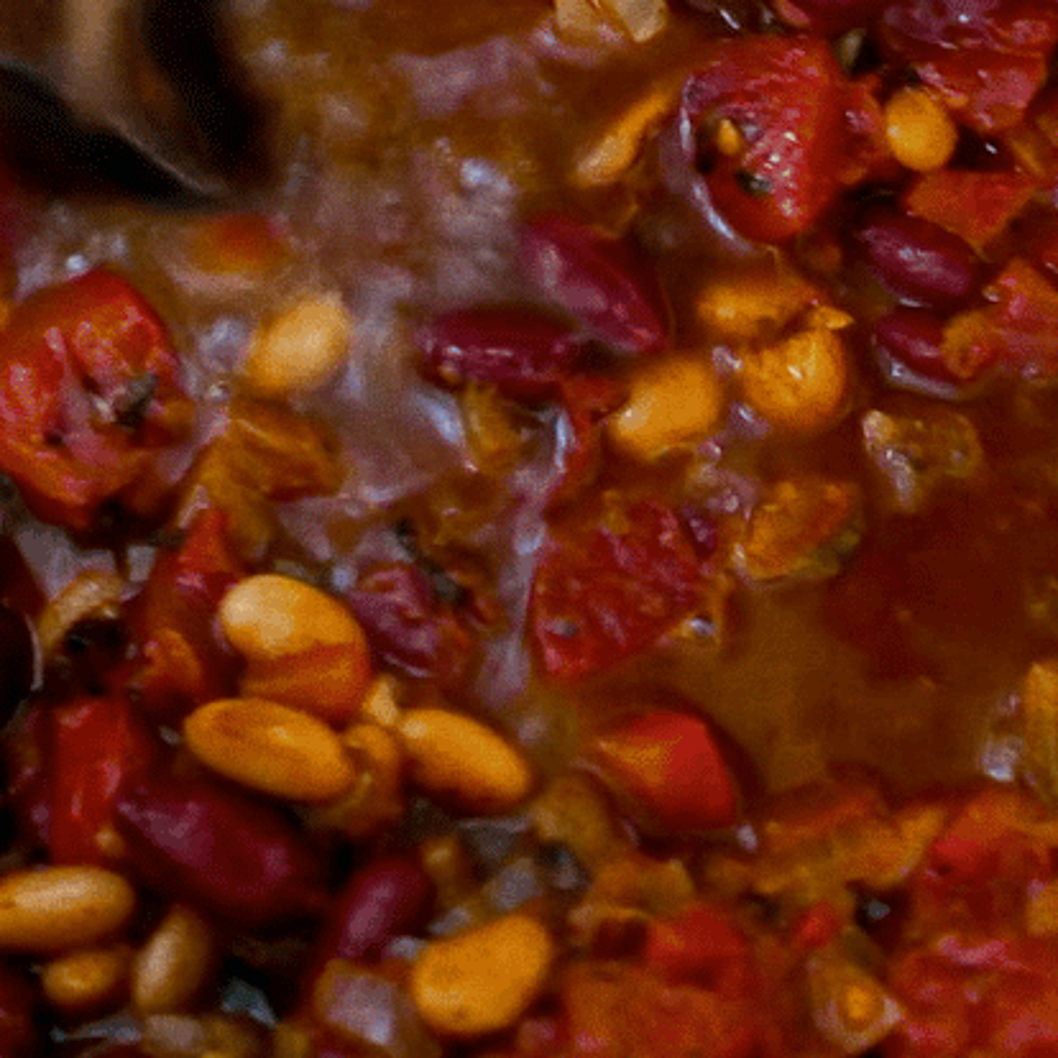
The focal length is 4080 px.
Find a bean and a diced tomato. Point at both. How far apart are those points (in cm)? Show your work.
Bean: pixel (218, 852), depth ~ 30.6 cm
Diced tomato: pixel (83, 397), depth ~ 32.3 cm
Gap in the image plane ~ 3.5 cm
Depth gap = 32.3 - 30.6 = 1.7 cm
Straight-line distance = sqrt(gap in the image plane**2 + depth gap**2) = sqrt(3.5**2 + 1.7**2) = 3.9 cm
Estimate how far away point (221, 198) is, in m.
0.330
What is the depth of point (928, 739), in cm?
31.6
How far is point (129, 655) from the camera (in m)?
0.320
